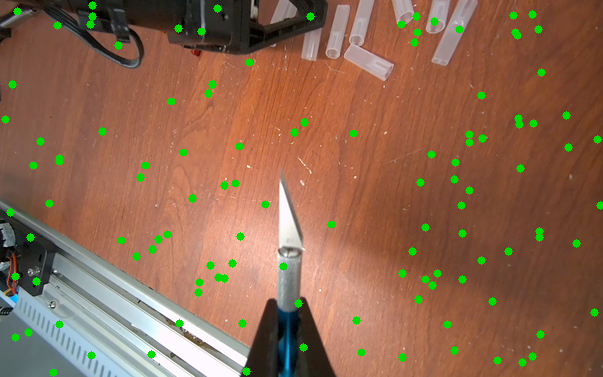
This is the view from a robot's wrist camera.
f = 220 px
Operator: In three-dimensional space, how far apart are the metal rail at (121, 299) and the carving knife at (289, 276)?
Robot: 0.290 m
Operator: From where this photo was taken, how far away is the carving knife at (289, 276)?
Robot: 0.071 m
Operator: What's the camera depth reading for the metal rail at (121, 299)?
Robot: 0.246 m
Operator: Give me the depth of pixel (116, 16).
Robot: 0.097 m
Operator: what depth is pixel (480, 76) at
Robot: 0.174 m
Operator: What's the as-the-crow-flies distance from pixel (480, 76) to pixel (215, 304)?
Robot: 0.297 m
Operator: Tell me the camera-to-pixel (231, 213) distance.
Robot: 0.218 m
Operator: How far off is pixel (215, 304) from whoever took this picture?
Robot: 0.220 m
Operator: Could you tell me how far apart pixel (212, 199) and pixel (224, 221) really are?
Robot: 0.025 m
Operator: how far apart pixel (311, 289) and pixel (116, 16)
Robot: 0.213 m
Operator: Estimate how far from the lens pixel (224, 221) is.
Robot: 0.219 m
